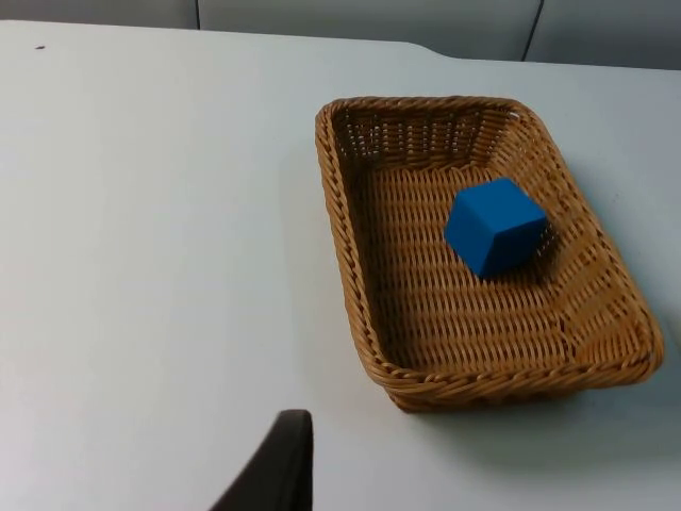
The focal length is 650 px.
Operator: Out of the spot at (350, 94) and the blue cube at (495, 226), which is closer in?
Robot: blue cube at (495, 226)
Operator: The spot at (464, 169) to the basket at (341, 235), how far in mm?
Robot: 199
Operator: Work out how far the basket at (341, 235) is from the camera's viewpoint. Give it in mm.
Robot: 468
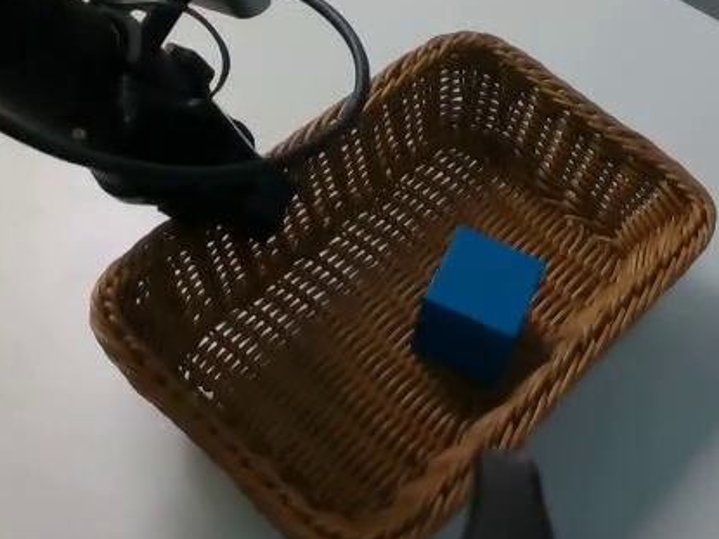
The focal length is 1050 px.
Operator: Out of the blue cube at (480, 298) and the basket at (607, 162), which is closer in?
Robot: blue cube
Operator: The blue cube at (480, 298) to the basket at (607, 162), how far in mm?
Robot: 138
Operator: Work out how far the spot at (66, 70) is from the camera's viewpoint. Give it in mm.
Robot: 410
